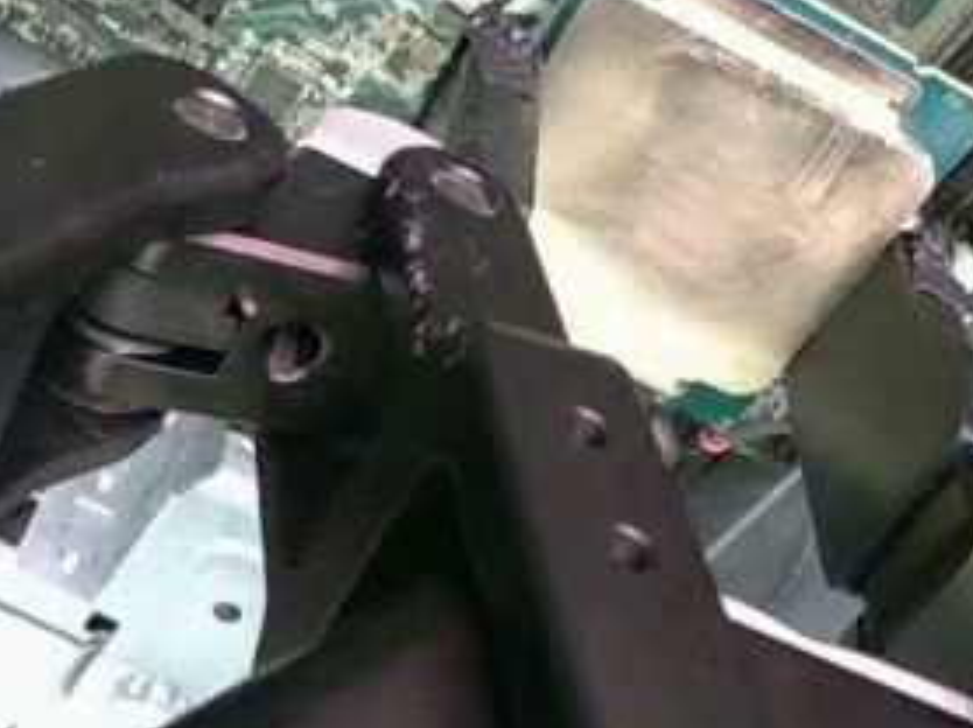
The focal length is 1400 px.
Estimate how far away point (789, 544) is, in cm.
35.5
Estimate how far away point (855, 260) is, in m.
0.150
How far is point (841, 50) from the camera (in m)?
0.140
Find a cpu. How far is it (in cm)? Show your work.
Location: (708, 173)
Opposite edges: (541, 78), (863, 269)
Span in pixels = √((863 − 541)² + (269 − 78)²) = 374 px
Real span ≈ 4.1 cm
Depth = focal length × real span ÷ span in pixels = 1400 × 4.1 ÷ 374 = 15.3 cm
